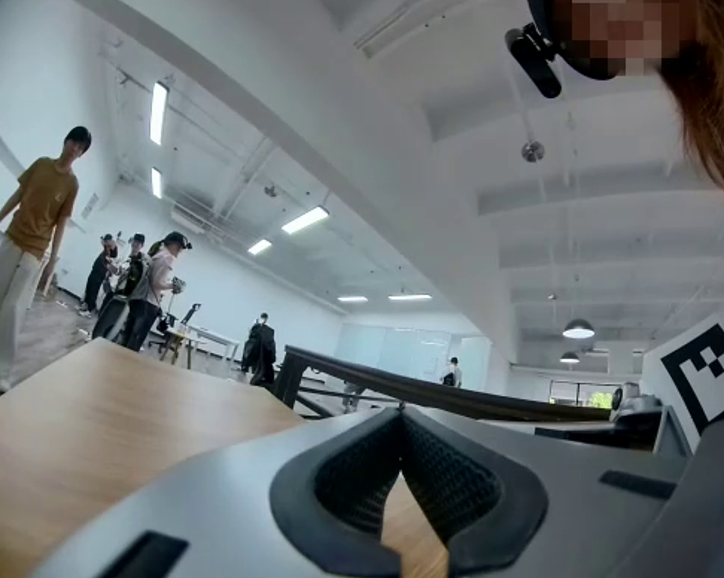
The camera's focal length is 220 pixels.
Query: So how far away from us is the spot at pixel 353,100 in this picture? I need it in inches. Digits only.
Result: 61.5
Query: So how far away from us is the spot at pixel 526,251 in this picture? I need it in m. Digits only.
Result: 3.454
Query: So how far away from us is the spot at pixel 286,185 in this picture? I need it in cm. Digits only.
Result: 389.3
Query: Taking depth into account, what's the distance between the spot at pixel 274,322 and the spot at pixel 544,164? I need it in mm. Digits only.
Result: 6347
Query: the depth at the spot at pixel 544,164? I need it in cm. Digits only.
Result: 205.3
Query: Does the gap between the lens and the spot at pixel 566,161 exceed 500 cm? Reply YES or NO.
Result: NO
